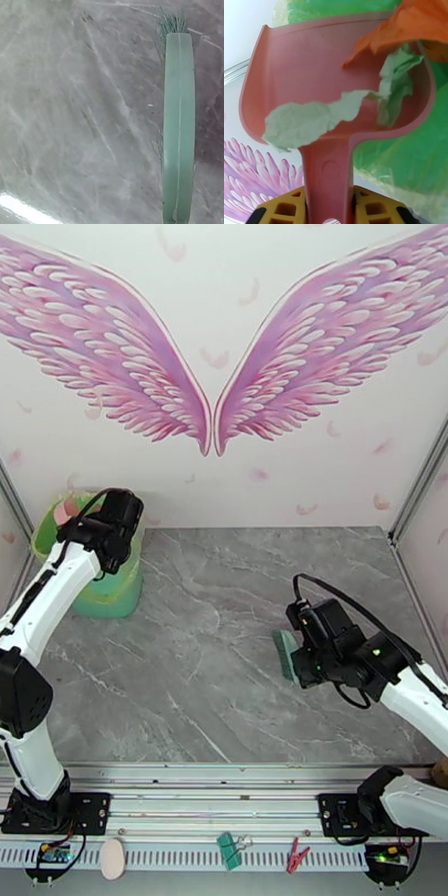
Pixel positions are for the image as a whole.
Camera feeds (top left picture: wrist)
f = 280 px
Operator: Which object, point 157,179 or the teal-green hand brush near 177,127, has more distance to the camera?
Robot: point 157,179
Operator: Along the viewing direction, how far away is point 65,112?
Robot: 26.4 cm
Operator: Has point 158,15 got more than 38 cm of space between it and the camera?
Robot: nope
